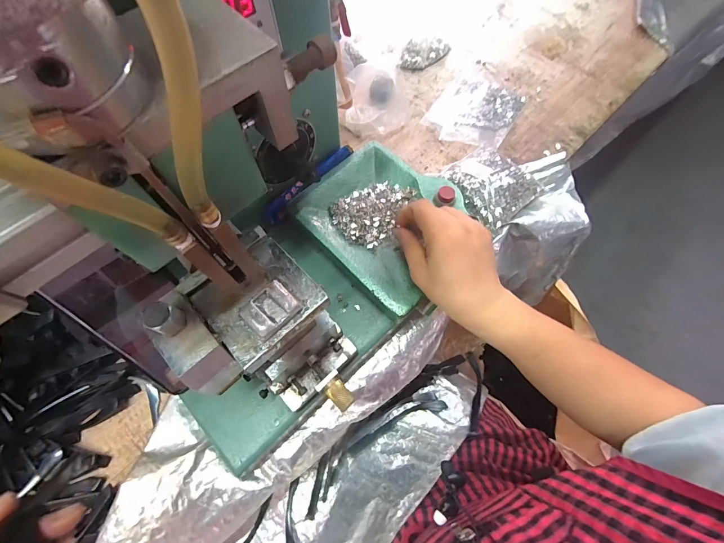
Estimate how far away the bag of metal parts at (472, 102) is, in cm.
59.5
